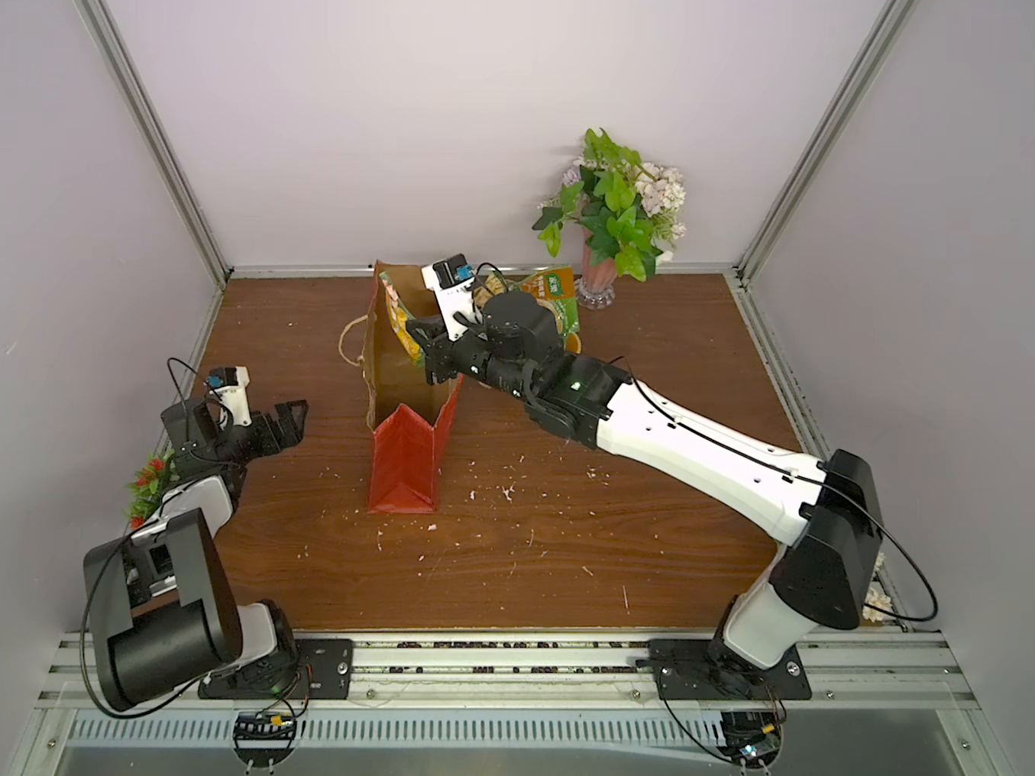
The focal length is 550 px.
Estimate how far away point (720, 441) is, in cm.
48.2
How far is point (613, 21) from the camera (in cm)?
105.6
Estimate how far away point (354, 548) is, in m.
0.864
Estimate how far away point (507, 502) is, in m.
0.900
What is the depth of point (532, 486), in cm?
91.8
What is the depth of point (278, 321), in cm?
115.6
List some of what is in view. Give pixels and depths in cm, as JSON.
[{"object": "green plant in pink vase", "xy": [625, 205], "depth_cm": 90.3}]
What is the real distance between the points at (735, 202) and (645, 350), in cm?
35.6
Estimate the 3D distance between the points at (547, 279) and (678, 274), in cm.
37.4
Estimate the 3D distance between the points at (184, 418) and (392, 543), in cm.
37.0
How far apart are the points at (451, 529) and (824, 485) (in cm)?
56.5
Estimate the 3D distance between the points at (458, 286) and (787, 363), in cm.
86.1
